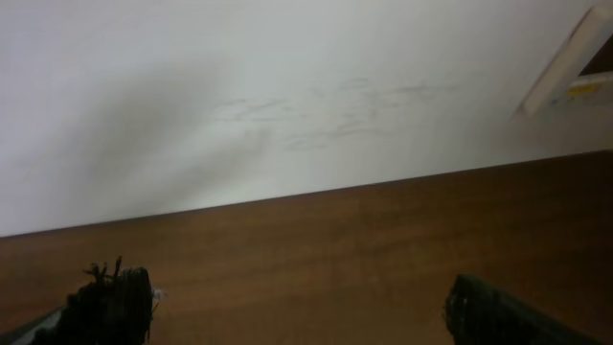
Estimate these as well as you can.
Q1. Is the camera closer to pixel column 28, row 216 than to pixel column 439, row 70? (yes/no)
A1. no

Q2. Need to know if pixel column 106, row 87 is further from the camera than pixel column 458, row 237. (yes/no)
A2. no

Q3. As seen in the photo, which lies farther from the camera: pixel column 99, row 137 or pixel column 392, row 21?
A3. pixel column 99, row 137

Q4. Pixel column 210, row 64 is how far from the camera, in centimeters? Leave out the unit.
A4. 27.9

